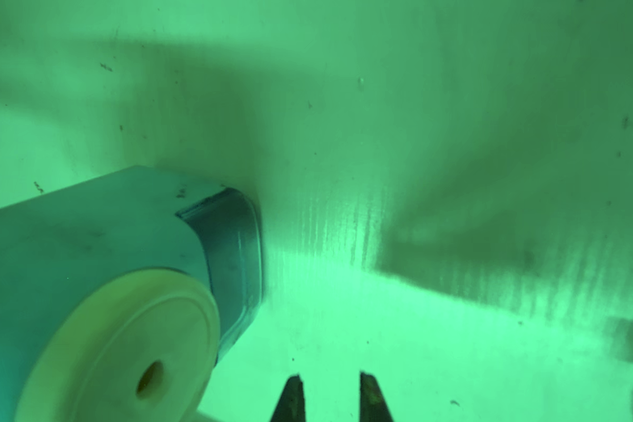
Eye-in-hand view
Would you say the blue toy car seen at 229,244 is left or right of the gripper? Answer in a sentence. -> The answer is left.
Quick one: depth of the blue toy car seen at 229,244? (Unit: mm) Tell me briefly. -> Roughly 113 mm.
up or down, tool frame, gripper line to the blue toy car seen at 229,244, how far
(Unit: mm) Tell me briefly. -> Target offset 26 mm up.
